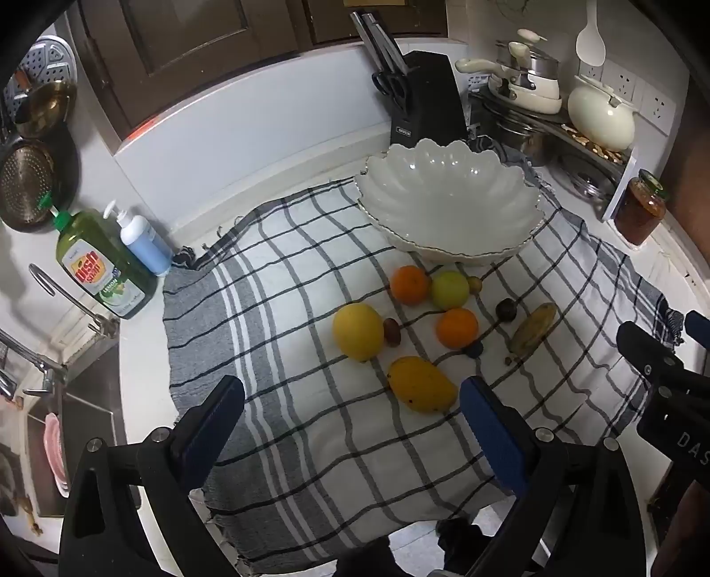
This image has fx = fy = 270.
Q1. Would pushing the spotted banana to the left, as seen from the camera, move it toward the blue bottle at 144,240?
A1. yes

Q2. Trimming the image upward from its lower edge, which of the spotted banana or the blue bottle at 144,240 is the first to be trimmed off?
A2. the spotted banana

Q3. From the camera's own point of view, is the spotted banana toward its left or right?
A3. right

Q4. Suppose a laser rangefinder on the camera measures both. Which reflection returns later, the black knife block at 426,102 or the mango?
A4. the black knife block

Q5. Suppose the robot picks up the mango, then the blue bottle at 144,240. Which way does its hand move between the picks, left or right?
A5. left

Q6. Which has less clearance from the photo's top edge, the black knife block at 426,102 or the dark plum?
A6. the black knife block

